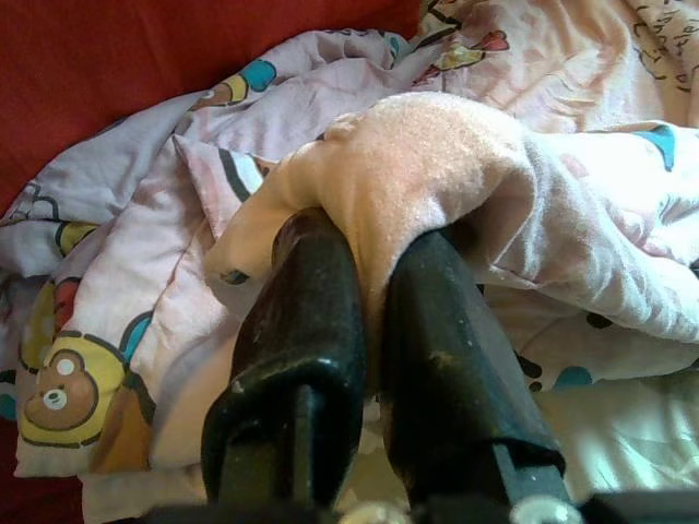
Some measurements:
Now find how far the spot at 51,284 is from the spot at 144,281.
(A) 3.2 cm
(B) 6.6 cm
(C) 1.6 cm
B
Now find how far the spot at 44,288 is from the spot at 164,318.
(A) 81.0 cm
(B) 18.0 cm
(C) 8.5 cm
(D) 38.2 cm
C
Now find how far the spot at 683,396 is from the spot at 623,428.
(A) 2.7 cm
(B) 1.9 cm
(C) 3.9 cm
C
